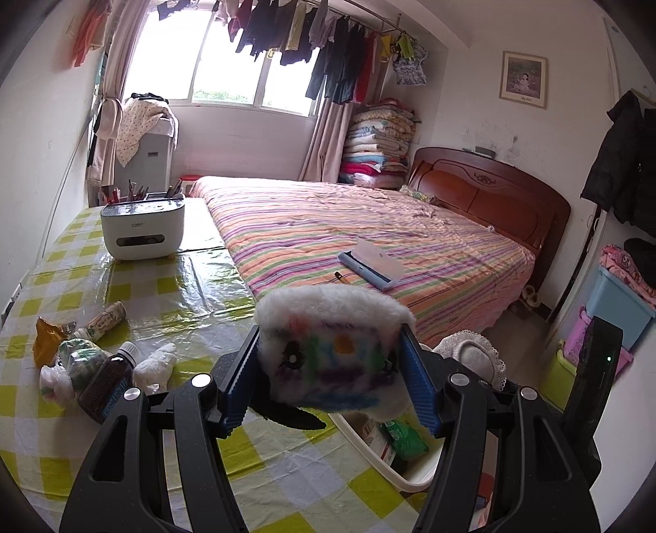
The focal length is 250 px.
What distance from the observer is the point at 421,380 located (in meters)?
0.07

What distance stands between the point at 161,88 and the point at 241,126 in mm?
1022

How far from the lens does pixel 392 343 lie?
9.7 cm

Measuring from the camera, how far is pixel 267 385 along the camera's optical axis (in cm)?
9.1

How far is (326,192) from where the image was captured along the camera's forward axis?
1.44 m

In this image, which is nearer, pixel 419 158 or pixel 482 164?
pixel 482 164

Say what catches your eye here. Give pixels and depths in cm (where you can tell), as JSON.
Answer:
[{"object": "white cap", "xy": [130, 352], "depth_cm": 22.4}, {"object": "orange foil wrapper", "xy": [47, 338]}, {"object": "crumpled white tissue", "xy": [156, 364], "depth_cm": 22.2}, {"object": "green wrapper", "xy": [404, 436], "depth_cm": 33.9}, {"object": "yellow-green checked tabletop", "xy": [163, 287], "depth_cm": 39.7}, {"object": "printed paper tube", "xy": [104, 320]}]

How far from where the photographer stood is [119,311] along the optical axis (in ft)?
0.93

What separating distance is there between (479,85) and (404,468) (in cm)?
290.4

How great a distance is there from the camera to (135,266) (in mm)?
426

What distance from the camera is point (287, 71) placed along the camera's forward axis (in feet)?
7.21

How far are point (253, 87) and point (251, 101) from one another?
17.1 centimetres

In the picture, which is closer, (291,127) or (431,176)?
(431,176)

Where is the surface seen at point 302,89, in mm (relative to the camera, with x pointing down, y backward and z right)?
(-2120, -2423, -313)

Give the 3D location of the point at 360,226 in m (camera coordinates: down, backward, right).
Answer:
(-0.161, -0.936, 0.117)

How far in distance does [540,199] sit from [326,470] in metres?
2.27

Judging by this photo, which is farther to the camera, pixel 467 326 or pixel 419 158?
pixel 419 158

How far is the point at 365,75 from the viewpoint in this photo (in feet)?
6.72
